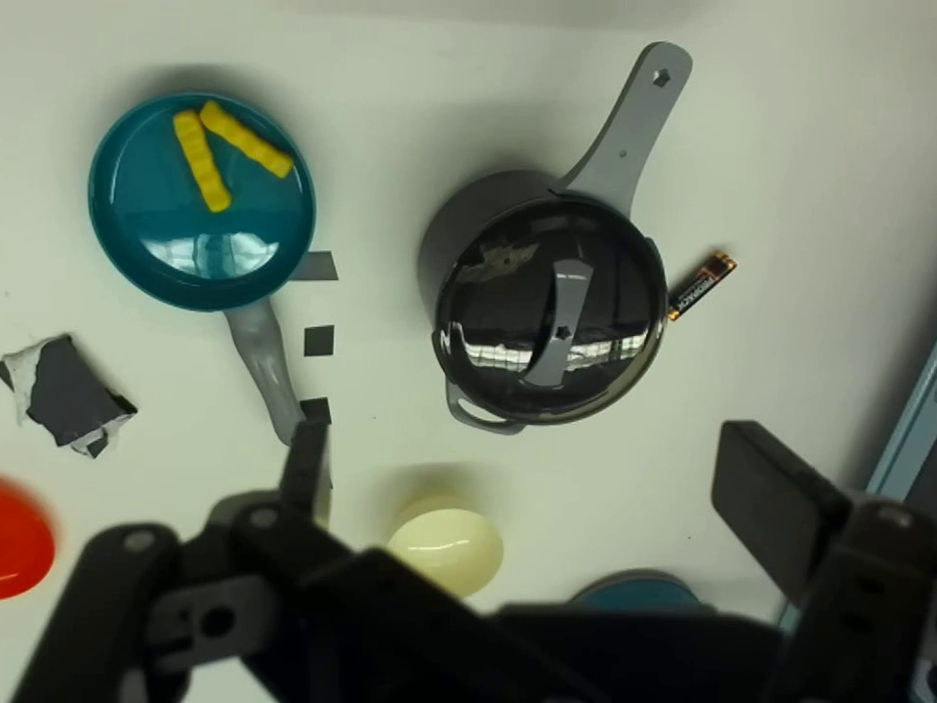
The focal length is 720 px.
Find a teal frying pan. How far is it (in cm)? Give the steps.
Pixel: (153, 215)
Edges: (178, 306), (310, 179)
Size in pixels = sqrt((310 - 178)^2 + (306 - 179)^2) = 183 px
Actual size: about 10.0 cm
Distance from the camera = focal length * actual size / size in pixels = 720 * 10.0 / 183 = 39.3 cm
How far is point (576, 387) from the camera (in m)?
0.359
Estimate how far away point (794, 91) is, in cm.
39.6
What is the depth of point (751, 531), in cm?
14.3
